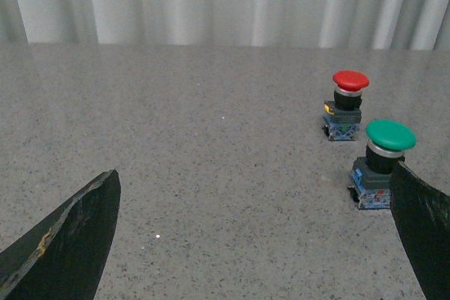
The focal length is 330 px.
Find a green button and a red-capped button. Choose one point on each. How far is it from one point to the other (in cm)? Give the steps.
Green button: at (393, 136), depth ≈ 26.8 cm
Red-capped button: at (348, 79), depth ≈ 35.9 cm
Difference across the image ≈ 5.5 cm
Depth difference = 35.9 − 26.8 = 9.1 cm
Total distance = √(difference across the image² + depth difference²) = √(5.5² + 9.1²) = 10.6 cm
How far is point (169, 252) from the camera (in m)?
0.256
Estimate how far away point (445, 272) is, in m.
0.077
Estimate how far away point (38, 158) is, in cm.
35.6
